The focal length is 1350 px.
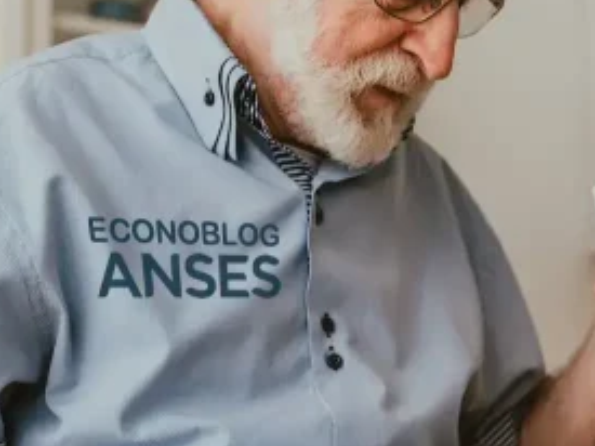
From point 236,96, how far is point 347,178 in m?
0.11

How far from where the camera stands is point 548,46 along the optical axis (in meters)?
2.36

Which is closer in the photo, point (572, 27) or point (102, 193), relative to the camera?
point (102, 193)

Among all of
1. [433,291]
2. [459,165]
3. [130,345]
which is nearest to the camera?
[130,345]

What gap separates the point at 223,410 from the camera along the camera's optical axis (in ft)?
2.99

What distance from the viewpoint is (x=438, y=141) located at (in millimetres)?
2290

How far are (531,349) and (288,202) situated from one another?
28 centimetres

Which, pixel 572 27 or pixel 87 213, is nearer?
pixel 87 213

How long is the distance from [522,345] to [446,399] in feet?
0.49

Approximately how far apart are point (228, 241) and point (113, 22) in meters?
1.22

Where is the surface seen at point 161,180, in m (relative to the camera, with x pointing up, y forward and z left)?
(0.03, 0.95, 0.09)

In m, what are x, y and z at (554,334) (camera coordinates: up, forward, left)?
(-0.20, 2.37, -0.46)

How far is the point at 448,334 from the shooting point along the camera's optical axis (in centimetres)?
103

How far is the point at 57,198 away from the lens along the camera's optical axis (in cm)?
90

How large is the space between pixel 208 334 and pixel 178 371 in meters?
0.03

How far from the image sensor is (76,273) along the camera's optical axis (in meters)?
0.90

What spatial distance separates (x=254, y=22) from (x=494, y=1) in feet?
0.62

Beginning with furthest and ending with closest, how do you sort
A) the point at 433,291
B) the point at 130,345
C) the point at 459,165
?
the point at 459,165, the point at 433,291, the point at 130,345

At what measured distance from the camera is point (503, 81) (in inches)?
92.9

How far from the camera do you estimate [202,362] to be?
3.00ft

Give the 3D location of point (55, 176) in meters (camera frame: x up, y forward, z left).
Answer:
(0.03, 0.90, 0.16)

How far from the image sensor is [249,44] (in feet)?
3.44

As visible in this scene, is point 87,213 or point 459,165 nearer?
point 87,213
